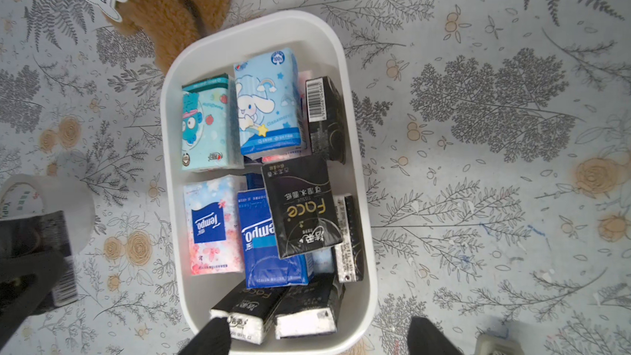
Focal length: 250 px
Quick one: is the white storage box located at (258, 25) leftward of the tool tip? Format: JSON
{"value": true}

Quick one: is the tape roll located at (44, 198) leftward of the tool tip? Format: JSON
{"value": true}

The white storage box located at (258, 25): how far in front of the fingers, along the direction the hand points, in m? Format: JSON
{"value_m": 0.165}

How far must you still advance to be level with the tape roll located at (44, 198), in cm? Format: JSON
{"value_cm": 17.7}

